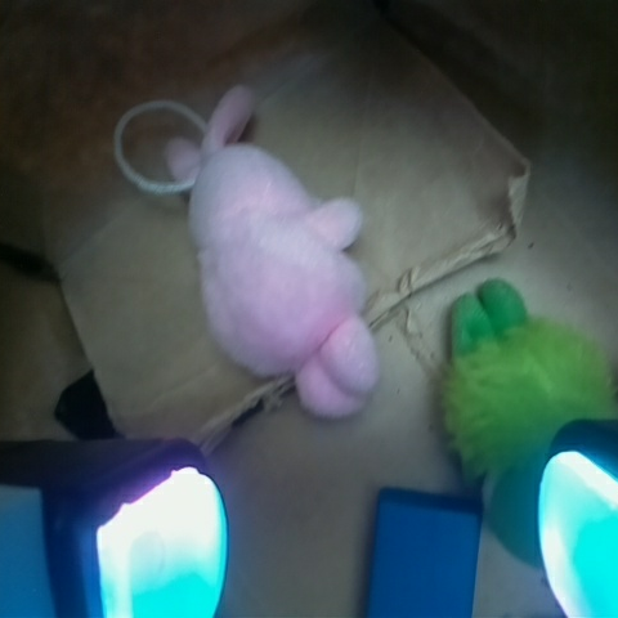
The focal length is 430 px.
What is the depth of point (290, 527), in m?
0.121
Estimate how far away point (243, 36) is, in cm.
12.7
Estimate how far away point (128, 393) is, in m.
0.128
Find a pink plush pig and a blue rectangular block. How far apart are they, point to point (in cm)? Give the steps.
Pink plush pig: at (283, 292), depth ≈ 9.7 cm
Blue rectangular block: at (426, 534), depth ≈ 10.9 cm
Offset across the image ≈ 7.1 cm
Depth offset = 10.9 - 9.7 = 1.2 cm
Distance = √(offset across the image² + depth offset²) = √(7.1² + 1.2²) = 7.2 cm
